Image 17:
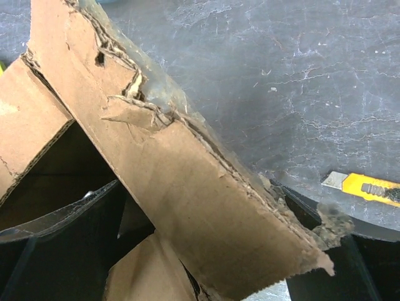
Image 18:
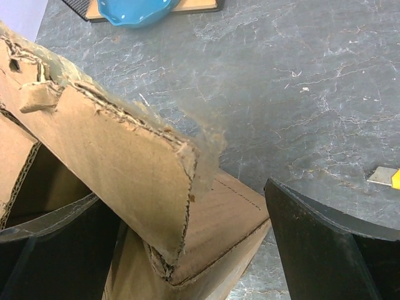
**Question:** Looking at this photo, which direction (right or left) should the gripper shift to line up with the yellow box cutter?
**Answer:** right

